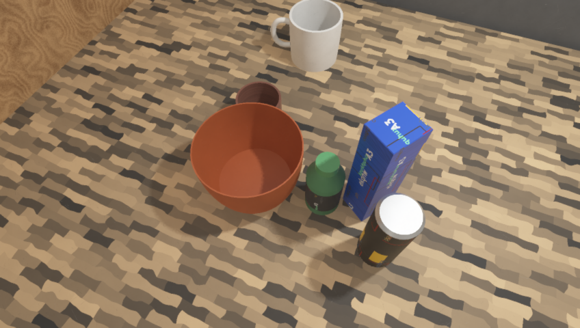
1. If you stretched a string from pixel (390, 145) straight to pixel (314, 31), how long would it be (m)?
0.32
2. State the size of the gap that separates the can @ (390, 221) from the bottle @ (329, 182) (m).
0.05
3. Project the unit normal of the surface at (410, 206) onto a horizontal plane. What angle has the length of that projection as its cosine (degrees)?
90
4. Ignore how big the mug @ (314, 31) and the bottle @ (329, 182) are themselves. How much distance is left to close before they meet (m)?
0.24
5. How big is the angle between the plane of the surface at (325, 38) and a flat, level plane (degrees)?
90
